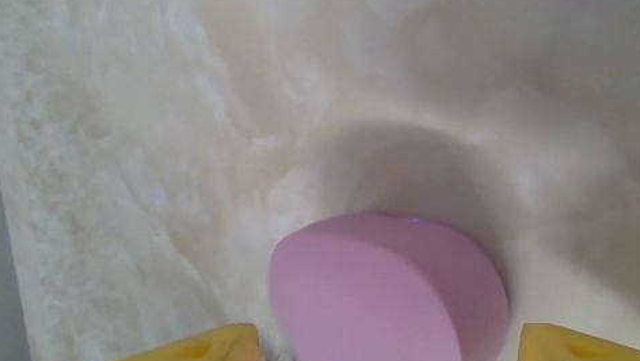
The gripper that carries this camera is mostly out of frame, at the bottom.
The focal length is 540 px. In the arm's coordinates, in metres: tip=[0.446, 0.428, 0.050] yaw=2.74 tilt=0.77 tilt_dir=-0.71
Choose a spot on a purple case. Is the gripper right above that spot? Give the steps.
Purple case: at (389, 312)
Spot straight below the gripper: (433, 321)
Error right in the picture ~ -0.010 m
Error up in the picture ~ -0.002 m
Picture right, in the arm's axes = (cos(yaw), sin(yaw)) = (cos(2.74), sin(2.74)) = (-0.920, 0.391)
Picture up, in the arm's axes = (-sin(yaw), cos(yaw)) = (-0.391, -0.920)
Move = error right * picture right + error up * picture up = -0.010 * (-0.920, 0.391) + (-0.002) * (-0.391, -0.920) = (0.010, -0.002) m
New position = tip + move = (0.446, 0.428) + (0.010, -0.002) = (0.456, 0.426) m
Length of the move = sqrt(0.010**2 + (-0.002)**2) = 0.010 m
Lined up (within 0.02 m)? 0.010 < 0.02, so yes
